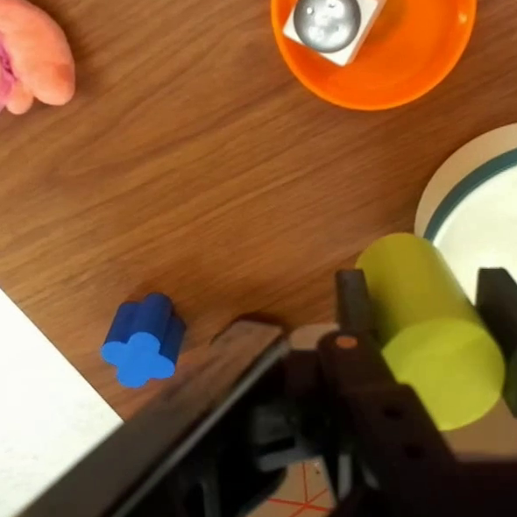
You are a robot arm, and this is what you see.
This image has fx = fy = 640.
Prompt: Would a finger opening of 7 centimeters be too small for the blue block located at [142, 346]?
Response: No.

Prompt: The yellow cylinder located at [442, 352] is the goal; which way does the blue block located at [142, 346] move relative to the camera: farther or closer?
Response: closer

Prompt: Which is it in the photo: is the blue block located at [142, 346] to the left or to the right of the yellow cylinder located at [442, 352]?
Response: left

